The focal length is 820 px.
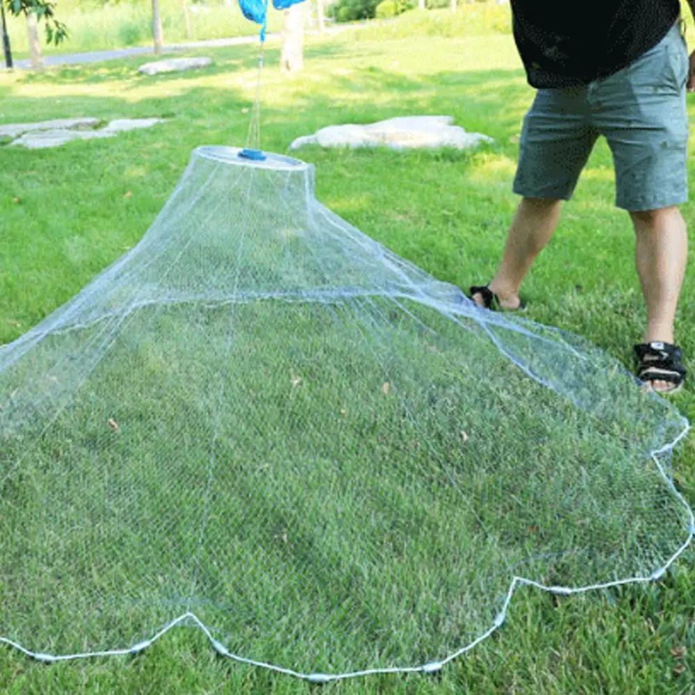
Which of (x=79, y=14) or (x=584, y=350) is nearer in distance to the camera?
(x=584, y=350)

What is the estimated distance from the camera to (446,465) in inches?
74.1

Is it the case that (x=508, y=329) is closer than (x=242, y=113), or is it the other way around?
(x=508, y=329)

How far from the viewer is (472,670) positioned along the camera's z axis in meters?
1.44

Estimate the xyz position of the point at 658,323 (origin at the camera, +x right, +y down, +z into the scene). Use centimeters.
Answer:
(95, -7, 248)

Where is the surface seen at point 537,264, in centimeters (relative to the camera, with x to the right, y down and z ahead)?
(79, -34, 338)

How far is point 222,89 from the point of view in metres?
10.1

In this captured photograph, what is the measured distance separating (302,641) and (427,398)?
29.5 inches

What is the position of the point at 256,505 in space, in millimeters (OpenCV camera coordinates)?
(-203, 352, 1814)

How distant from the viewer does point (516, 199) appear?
443 centimetres

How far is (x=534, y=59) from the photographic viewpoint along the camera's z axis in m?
2.51

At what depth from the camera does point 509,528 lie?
5.73 ft

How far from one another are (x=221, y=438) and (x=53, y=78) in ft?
42.6

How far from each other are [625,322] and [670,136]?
0.67 m

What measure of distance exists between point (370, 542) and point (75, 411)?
3.00 ft

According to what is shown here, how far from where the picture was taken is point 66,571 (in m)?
1.66

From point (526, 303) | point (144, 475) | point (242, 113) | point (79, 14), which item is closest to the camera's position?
point (144, 475)

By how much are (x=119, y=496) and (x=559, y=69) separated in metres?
1.74

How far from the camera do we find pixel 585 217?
4027 mm

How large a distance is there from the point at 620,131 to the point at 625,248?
1.20 meters

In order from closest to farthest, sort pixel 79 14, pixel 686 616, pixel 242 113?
pixel 686 616
pixel 242 113
pixel 79 14

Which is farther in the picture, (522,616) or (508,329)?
(508,329)

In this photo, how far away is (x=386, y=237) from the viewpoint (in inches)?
152
